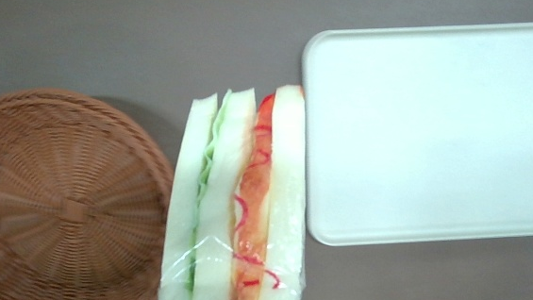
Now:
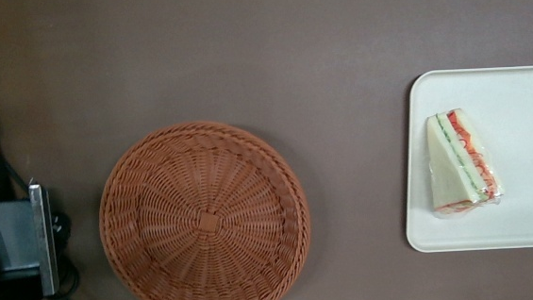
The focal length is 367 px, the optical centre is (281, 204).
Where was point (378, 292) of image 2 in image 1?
hidden
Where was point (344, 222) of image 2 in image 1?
hidden
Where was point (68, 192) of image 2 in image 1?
out of view
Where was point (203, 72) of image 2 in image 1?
[59, 32]
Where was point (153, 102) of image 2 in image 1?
[1, 68]
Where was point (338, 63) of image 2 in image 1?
[219, 23]
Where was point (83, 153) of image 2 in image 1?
out of view
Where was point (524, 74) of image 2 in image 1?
[436, 37]
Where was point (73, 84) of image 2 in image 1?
out of view
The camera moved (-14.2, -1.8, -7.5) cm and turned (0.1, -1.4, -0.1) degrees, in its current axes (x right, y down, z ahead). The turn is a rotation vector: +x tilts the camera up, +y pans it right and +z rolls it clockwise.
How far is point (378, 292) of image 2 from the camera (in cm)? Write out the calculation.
In image 1: hidden, so can't triangulate
Depth ≈ 58.7 cm
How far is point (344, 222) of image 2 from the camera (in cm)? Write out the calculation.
In image 1: hidden, so can't triangulate
Depth ≈ 56.1 cm
